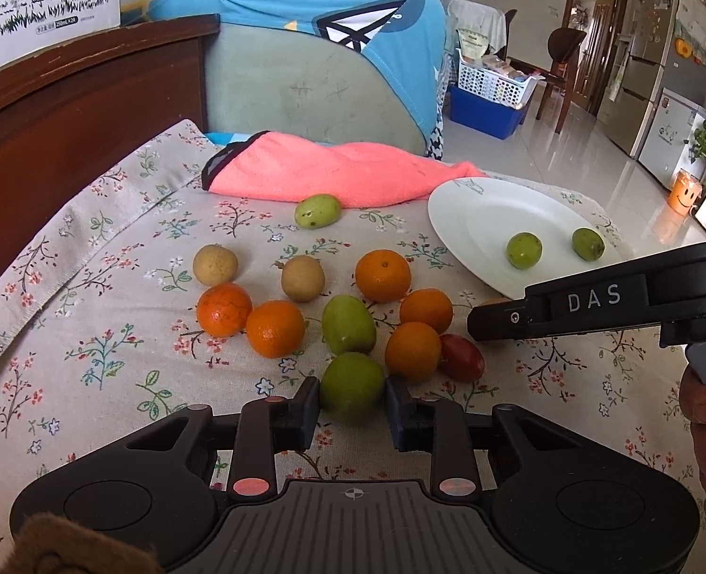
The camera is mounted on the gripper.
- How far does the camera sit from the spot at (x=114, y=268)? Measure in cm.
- It's 22.4 cm away.
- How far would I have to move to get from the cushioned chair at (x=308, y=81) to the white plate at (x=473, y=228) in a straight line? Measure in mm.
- It comes to 288 mm.
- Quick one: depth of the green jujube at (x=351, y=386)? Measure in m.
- It's about 0.136 m away.
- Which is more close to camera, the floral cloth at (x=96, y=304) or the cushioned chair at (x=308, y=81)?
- Going with the floral cloth.
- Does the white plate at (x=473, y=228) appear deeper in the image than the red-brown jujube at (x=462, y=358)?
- yes
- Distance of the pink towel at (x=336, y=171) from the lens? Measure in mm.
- Around 305 mm.
